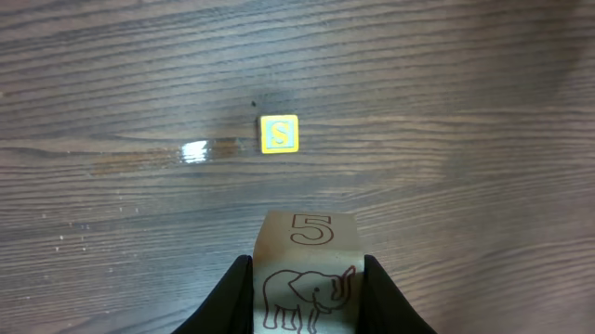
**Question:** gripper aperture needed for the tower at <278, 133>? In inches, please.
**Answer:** 1.3 inches

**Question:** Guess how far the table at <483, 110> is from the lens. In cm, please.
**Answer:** 31.1 centimeters

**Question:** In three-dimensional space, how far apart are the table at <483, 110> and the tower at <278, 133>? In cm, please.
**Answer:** 22.1 centimeters

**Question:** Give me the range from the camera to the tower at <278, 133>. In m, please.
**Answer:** 0.245 meters

